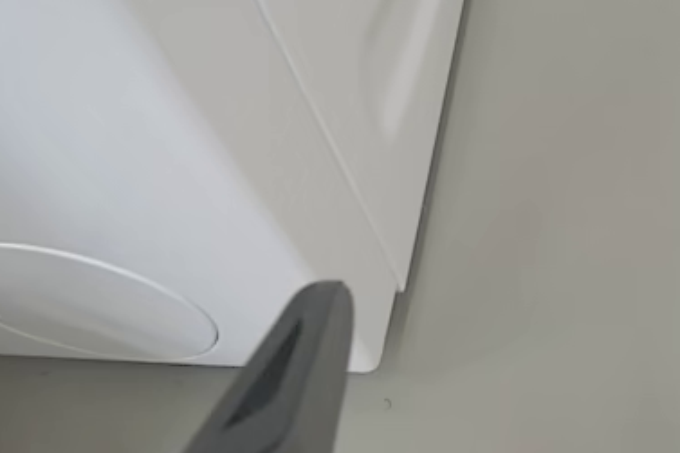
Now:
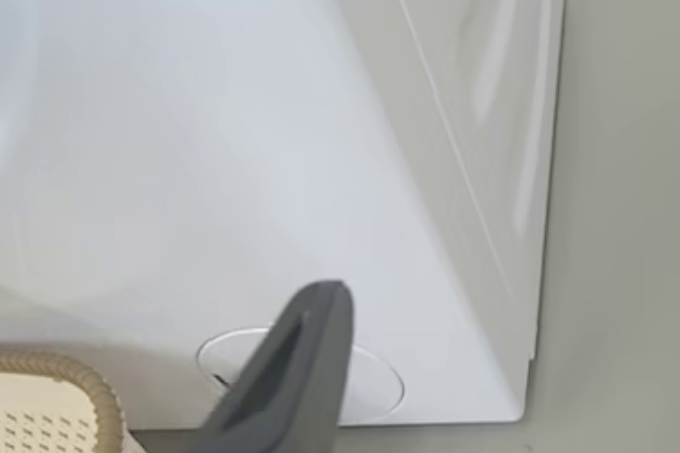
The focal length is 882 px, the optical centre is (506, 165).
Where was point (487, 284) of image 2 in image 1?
[318, 207]
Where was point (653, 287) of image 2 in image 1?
[566, 212]
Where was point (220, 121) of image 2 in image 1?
out of view
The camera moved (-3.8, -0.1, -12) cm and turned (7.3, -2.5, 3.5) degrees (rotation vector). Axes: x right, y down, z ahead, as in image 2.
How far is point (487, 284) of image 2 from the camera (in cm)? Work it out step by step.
In image 1: (318, 207)
Lens distortion: small
With the camera's turn undone = (318, 207) rotated by (-7.3, 2.5, -3.5) degrees = (362, 330)
Disparity in x = 362 - 487 = -125 px
Pixels from centre = 362 - 506 = -144 px
Depth = (focal length * move right - pixels from centre * move ahead) / disparity = (882 * (-3.8) - (-144) * (-12)) / (-125) = (-3351.6 - 1728) / (-125) = -5079.6 / (-125) = 40.6 cm
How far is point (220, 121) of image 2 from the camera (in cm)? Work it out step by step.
In image 1: out of view, so can't triangulate
Depth ≈ 30.3 cm
